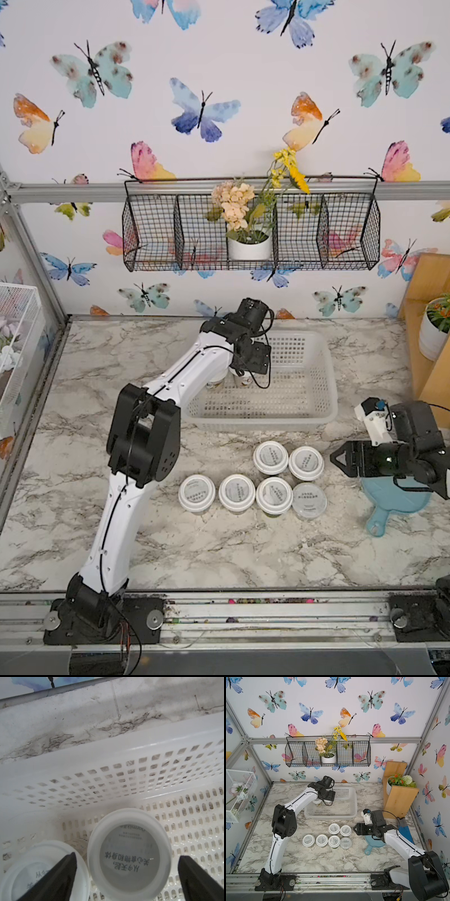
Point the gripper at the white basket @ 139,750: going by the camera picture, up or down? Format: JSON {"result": "up"}
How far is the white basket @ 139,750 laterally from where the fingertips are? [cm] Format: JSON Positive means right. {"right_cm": 1}
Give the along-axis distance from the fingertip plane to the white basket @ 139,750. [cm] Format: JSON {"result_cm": 3}
